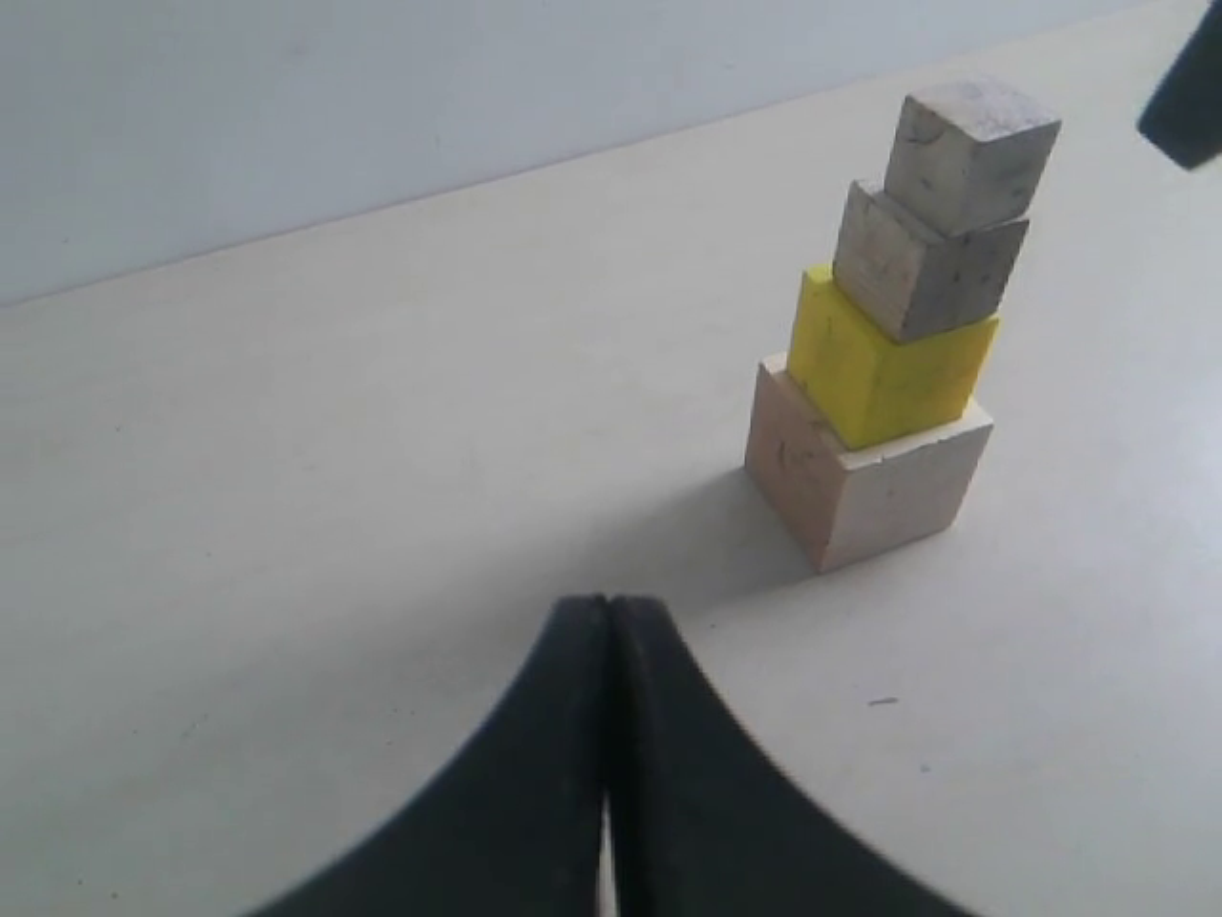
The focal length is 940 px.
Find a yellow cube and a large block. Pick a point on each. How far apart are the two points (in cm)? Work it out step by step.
Yellow cube: pixel (881, 390), depth ≈ 39.9 cm
Large block: pixel (850, 507), depth ≈ 43.7 cm
Gap in the image plane ≈ 5.3 cm
Depth gap = 43.7 - 39.9 = 3.8 cm
Total distance = sqrt(gap in the image plane^2 + depth gap^2) = sqrt(5.3^2 + 3.8^2) = 6.5 cm
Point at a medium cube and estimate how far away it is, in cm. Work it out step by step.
Pixel: (919, 281)
Edges: (837, 250), (1002, 289)
Size in the image = sqrt((1002 - 837)^2 + (289 - 250)^2) = 170 px
Physical size ≈ 6.7 cm
Distance = focal length * physical size / size in the image = 940 * 6.7 / 170 = 37.0 cm
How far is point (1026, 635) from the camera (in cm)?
44.8
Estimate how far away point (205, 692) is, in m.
0.431
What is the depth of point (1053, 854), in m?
0.379
